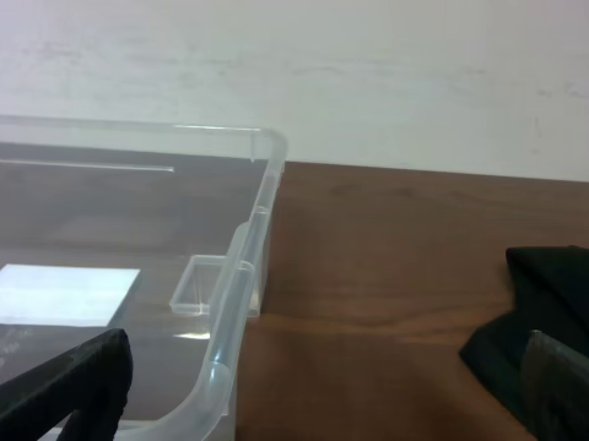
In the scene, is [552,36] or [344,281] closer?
[344,281]

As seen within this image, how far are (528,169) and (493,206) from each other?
136 millimetres

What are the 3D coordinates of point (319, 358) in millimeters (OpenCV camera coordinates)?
(20, 104, 300)

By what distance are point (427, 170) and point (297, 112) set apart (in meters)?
0.218

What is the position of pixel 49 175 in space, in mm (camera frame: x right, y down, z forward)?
(-225, -42, 384)

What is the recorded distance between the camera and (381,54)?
1.718 ft

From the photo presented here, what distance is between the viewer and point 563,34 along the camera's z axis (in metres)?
0.491

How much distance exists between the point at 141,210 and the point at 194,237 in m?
0.057

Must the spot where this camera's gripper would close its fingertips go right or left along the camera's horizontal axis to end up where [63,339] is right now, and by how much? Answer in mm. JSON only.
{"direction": "left", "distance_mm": 176}

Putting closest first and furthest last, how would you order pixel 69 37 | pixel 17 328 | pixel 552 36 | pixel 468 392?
pixel 468 392, pixel 17 328, pixel 552 36, pixel 69 37

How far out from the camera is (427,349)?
307 millimetres

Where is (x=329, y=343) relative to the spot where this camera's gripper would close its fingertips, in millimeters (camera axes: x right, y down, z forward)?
(21, 63, 219)

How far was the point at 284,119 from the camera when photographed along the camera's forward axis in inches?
22.92

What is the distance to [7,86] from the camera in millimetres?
608

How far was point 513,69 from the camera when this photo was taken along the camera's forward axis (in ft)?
1.698

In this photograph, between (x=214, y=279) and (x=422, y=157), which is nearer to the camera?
(x=214, y=279)

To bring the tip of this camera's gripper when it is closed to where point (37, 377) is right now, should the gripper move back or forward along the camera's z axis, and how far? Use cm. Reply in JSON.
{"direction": "back", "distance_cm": 2.3}

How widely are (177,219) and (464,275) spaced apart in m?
0.294

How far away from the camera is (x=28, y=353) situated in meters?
0.295

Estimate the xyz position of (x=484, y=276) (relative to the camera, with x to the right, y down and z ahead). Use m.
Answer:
(0.191, 0.056, 0.386)

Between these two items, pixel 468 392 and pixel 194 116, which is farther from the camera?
pixel 194 116

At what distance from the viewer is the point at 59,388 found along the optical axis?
7.4 centimetres

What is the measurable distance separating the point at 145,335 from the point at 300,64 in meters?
0.394

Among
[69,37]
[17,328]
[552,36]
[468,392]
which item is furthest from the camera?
[69,37]

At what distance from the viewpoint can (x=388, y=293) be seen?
363mm

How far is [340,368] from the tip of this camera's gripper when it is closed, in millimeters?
213

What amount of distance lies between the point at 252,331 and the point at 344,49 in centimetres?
38.7
